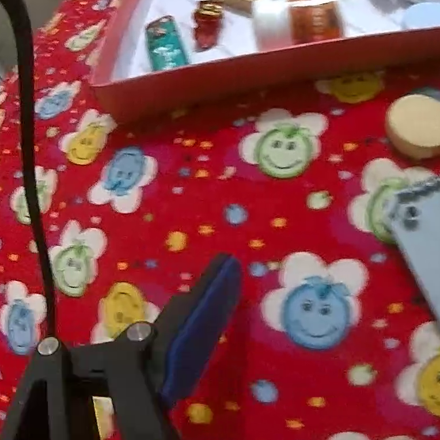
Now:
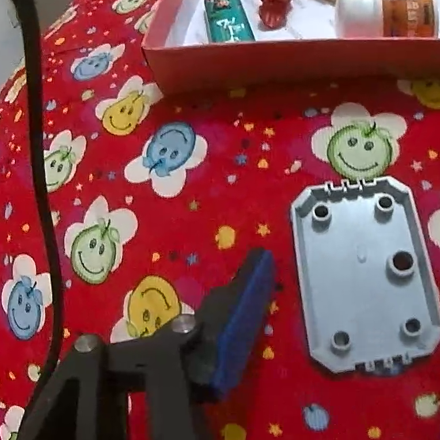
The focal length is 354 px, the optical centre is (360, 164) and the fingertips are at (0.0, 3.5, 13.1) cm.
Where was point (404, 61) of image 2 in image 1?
[318, 64]
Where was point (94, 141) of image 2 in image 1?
[63, 173]
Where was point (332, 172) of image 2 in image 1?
[260, 173]
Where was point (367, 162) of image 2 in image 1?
[290, 161]
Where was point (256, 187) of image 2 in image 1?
[199, 195]
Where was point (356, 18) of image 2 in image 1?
[269, 32]
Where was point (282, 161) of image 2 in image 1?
[219, 169]
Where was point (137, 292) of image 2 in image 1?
[110, 298]
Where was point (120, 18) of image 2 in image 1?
[74, 55]
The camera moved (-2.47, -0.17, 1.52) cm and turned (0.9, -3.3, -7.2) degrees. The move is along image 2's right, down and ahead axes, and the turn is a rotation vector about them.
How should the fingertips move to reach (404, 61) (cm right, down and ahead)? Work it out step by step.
Same point in image 1: (318, 64)
Lens distortion: small
With the camera's turn undone = (318, 64) rotated by (-0.9, 3.3, 7.2) degrees = (351, 67)
Parallax in x = 351 - 404 = -53 px
Pixels from centre = 351 - 360 = -9 px
Depth = (focal length * move right - pixels from centre * move ahead) / parallax = (354 * (-2.47) - (-9) * 1.52) / (-53) = (-874.38 - (-13.68)) / (-53) = -860.7 / (-53) = 16.2 cm
Right of the camera ≈ 2.1 cm
Down from the camera ≈ -4.9 cm
Offset = (right, down, depth) - fingertips = (2.1, -4.9, 16.2) - (0.0, 3.5, 13.1) = (2.1, -8.4, 3.1) cm
Between the fingers? no
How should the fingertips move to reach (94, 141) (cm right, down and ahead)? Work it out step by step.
Same point in image 1: (63, 173)
Lens distortion: too large to triangulate
Estimated depth ≈ 14.3 cm
Right of the camera ≈ -13.6 cm
Down from the camera ≈ -1.1 cm
Offset = (right, down, depth) - fingertips = (-13.6, -1.1, 14.3) - (0.0, 3.5, 13.1) = (-13.6, -4.6, 1.2) cm
Between the fingers? no
